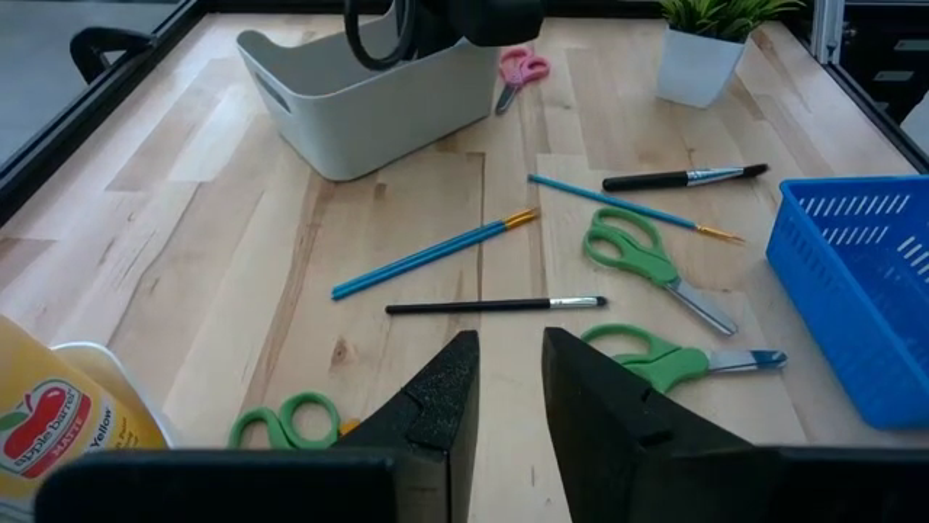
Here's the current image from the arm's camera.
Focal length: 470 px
In its own camera frame, must the tool tip rise or drop to point straight at the yellow-orange bottle at pixel (x=58, y=422)?
Answer:
Down.
Do we move right or left to line up with the yellow-orange bottle at pixel (x=58, y=422)?
Answer:
Left.
Let me know the depth of the yellow-orange bottle at pixel (x=58, y=422).
Answer:
6.1 inches.
